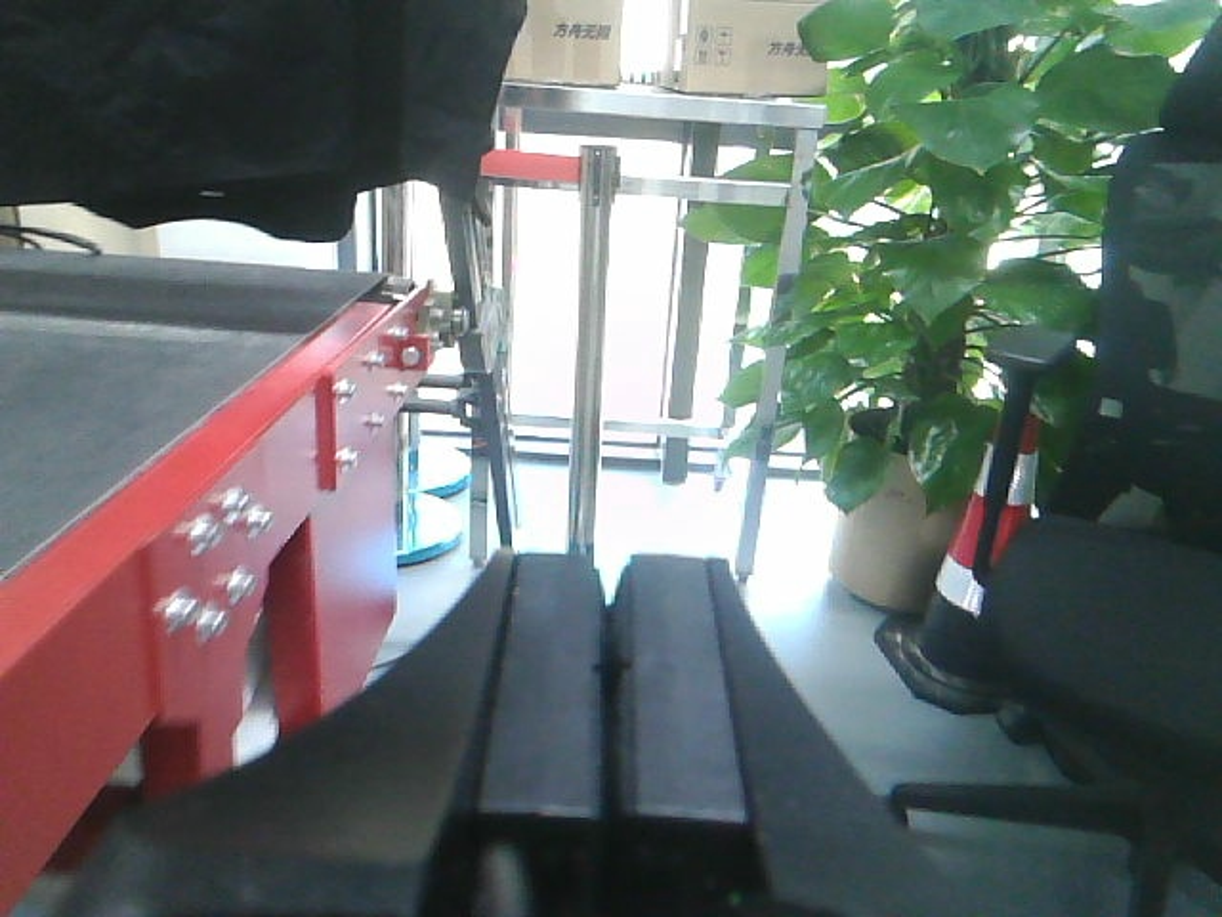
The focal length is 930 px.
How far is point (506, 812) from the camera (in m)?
0.071
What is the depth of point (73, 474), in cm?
45.7
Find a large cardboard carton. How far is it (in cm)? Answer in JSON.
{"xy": [745, 48], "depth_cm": 160.5}
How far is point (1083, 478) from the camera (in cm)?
125.9
